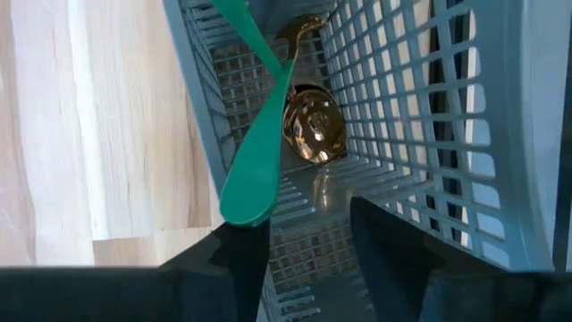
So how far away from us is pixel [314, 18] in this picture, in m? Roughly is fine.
0.21 meters

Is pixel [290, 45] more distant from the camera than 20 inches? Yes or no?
no

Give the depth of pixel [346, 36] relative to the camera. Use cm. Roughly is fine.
19 centimeters

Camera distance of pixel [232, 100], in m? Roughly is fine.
0.22 meters

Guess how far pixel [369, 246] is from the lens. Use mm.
87 millimeters

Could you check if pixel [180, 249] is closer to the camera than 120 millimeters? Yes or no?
no

